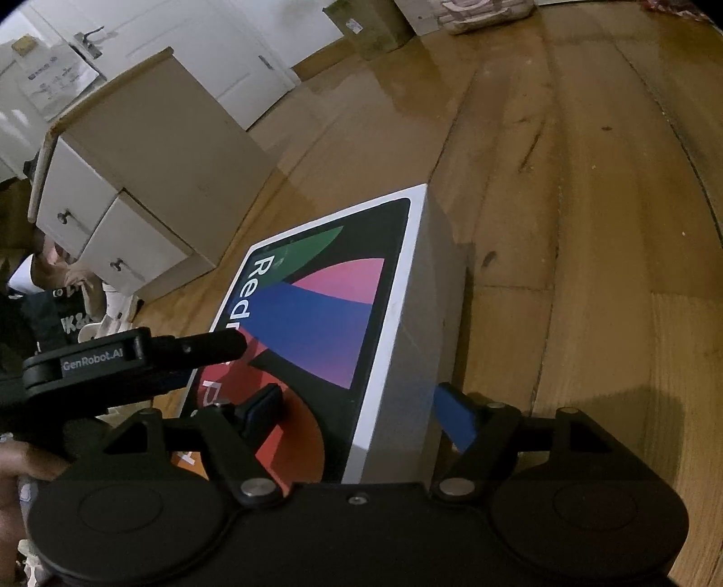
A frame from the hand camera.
Question: What distance separates the beige drawer cabinet near (149, 171) from the camera (cm)? Reply in plain English.
Answer: Looks like 42.1 centimeters.

Question: am i right that pixel (492, 221) is further from camera than pixel (93, 269)
Answer: no

Question: Guess how far pixel (517, 123) is from the lens. Give it in cm. Reply in plain English.
Answer: I'd say 30.0 centimeters.

Question: Distance of the white door near (194, 49) relative to the beige drawer cabinet near (149, 171) (cm)? Reply in plain English.
Answer: 126.9 centimeters

Question: Give me the direct distance from pixel (642, 293) to pixel (465, 475). Give it in cm. Reply in plain English.
Answer: Best guess: 17.7 centimeters.

Question: Depth to the white door near (194, 49), please. Give it in cm. Reply in plain English.
Answer: The camera is 106.6 centimeters from the white door near (194, 49).

Question: How far do you reckon pixel (517, 123) is from pixel (526, 208) (cm)? Reply in plain English.
Answer: I'd say 15.2 centimeters.

Question: From the camera, how far is pixel (526, 208) (cm)? Reply in plain English.
Answer: I'd estimate 23.3 centimeters.

